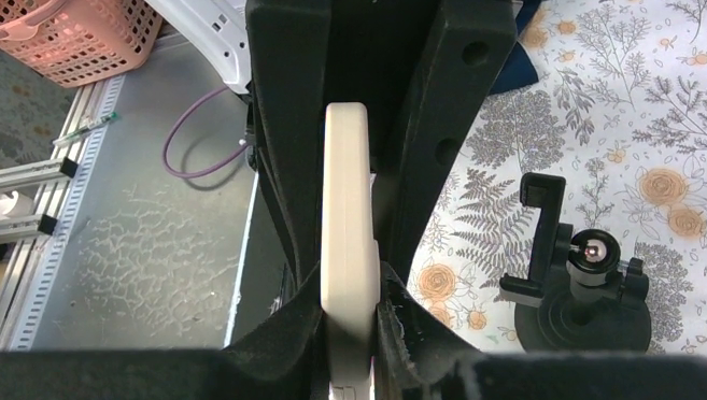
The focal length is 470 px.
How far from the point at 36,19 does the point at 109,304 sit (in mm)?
471

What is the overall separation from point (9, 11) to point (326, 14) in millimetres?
1043

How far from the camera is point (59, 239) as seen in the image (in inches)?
29.17

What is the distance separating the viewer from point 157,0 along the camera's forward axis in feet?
1.436

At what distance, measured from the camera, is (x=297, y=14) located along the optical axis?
120 mm

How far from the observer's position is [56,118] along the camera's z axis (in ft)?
7.162

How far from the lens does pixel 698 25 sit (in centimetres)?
50.6

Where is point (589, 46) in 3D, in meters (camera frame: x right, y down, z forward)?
(0.276, -0.179, 0.544)

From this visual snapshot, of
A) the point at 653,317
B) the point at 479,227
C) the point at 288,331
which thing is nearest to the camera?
the point at 288,331

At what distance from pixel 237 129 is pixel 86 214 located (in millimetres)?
288

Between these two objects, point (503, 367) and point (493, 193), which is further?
point (493, 193)

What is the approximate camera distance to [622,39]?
0.532m

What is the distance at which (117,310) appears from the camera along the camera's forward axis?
0.631 metres

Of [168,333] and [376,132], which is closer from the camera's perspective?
[376,132]

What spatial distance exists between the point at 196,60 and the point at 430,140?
0.761m

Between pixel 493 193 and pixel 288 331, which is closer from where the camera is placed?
pixel 288 331

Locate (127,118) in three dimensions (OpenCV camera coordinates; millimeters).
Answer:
(-394, -141, 815)

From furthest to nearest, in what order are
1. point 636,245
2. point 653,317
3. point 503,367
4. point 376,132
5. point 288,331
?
point 636,245 > point 653,317 > point 376,132 > point 288,331 > point 503,367

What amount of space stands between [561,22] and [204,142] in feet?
1.702

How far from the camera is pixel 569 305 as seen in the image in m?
0.411

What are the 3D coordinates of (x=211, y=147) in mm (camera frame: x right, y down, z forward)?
(-213, -78, 701)

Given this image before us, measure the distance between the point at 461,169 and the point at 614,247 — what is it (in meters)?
0.288

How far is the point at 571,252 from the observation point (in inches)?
10.30
